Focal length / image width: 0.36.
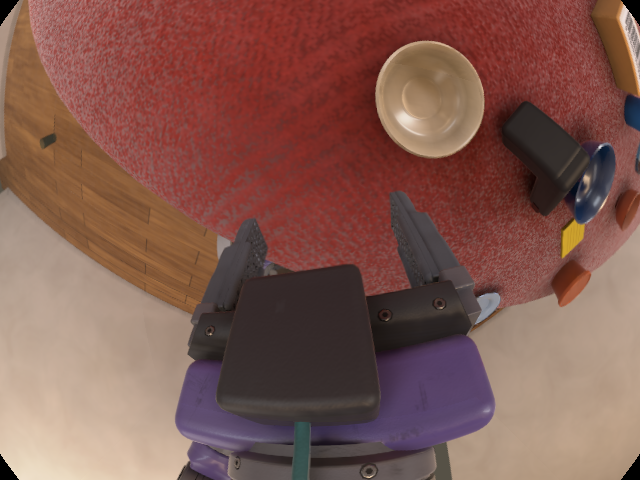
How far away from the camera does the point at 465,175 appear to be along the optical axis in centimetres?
19.7

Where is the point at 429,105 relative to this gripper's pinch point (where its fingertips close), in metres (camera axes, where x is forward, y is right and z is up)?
(-0.005, 0.086, 0.097)

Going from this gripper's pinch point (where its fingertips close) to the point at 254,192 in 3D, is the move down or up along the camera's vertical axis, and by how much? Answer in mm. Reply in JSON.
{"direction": "up", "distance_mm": 32}

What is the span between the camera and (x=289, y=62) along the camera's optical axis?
0.14m

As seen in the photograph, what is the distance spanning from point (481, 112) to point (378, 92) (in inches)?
3.36

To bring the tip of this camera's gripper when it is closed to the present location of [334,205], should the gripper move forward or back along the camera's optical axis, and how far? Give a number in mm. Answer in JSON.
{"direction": "forward", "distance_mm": 63}

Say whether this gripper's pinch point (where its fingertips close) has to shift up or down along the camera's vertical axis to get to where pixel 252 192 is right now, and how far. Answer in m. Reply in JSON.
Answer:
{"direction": "up", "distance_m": 0.032}

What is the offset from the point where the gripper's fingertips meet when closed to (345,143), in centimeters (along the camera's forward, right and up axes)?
(2.6, 1.8, 6.9)

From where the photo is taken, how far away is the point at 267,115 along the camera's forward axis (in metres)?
0.17

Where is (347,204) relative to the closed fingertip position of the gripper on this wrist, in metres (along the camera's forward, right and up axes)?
(0.062, 0.023, 0.021)

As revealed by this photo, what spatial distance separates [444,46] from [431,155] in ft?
0.28

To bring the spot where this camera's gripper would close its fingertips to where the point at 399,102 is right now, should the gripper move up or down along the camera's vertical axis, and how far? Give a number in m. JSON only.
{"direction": "up", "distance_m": 0.095}

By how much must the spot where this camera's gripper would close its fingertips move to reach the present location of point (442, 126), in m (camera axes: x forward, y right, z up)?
(0.001, 0.099, 0.082)

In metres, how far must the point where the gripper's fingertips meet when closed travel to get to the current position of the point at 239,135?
0.11

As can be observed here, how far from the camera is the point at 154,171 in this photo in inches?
7.49

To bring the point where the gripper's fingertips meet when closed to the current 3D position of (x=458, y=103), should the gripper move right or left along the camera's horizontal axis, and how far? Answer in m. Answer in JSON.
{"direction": "right", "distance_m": 0.111}

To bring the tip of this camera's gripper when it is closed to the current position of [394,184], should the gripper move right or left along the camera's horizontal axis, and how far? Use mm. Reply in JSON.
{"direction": "right", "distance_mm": 67}

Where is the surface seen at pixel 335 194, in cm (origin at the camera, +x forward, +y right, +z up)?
(21.3, 1.4, 4.2)

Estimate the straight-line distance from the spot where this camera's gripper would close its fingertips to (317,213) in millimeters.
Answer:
70

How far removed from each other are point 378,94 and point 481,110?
3.35 inches
